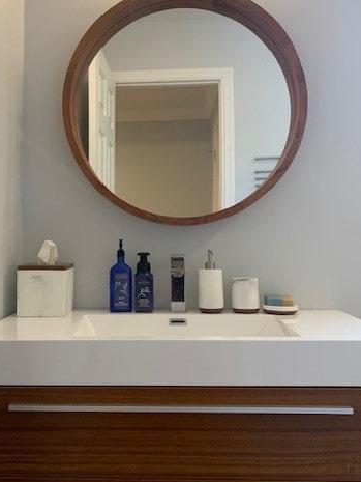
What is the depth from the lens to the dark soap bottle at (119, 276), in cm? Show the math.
Edges: (120, 239), (120, 312)
Real size parallel to the image plane ~ 22.0 cm
Apparent size = 312 - 239 = 73 px
Focal length ~ 410 px
Distance from the camera = focal length * real size / apparent size = 410 * 22.0 / 73 = 123.6 cm
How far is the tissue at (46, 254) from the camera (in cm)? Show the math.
Edges: (47, 239), (47, 265)
Real size parallel to the image plane ~ 7.7 cm
Apparent size = 265 - 239 = 26 px
Distance from the camera = focal length * real size / apparent size = 410 * 7.7 / 26 = 121.4 cm
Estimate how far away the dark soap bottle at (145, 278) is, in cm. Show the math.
Edges: (144, 252), (143, 313)
Real size parallel to the image plane ~ 18.0 cm
Apparent size = sqrt((144 - 143)**2 + (313 - 252)**2) = 61 px
Distance from the camera = focal length * real size / apparent size = 410 * 18.0 / 61 = 121.0 cm
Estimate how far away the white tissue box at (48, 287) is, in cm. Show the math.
Edges: (16, 290), (74, 290)
Real size parallel to the image plane ~ 16.2 cm
Apparent size = 74 - 16 = 58 px
Distance from the camera = focal length * real size / apparent size = 410 * 16.2 / 58 = 114.5 cm
